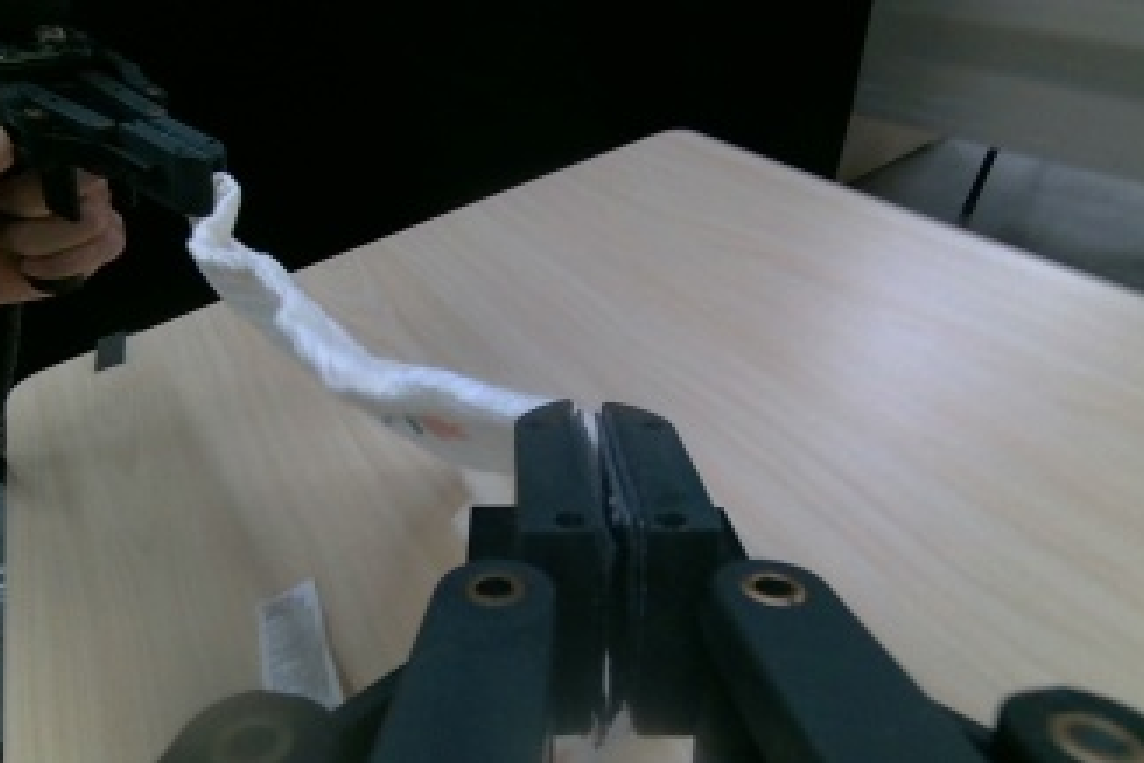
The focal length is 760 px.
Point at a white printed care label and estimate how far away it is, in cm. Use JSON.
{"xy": [292, 617], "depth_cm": 33.9}
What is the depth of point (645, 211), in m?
0.59
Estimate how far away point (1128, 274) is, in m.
1.41
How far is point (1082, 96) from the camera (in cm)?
126.2
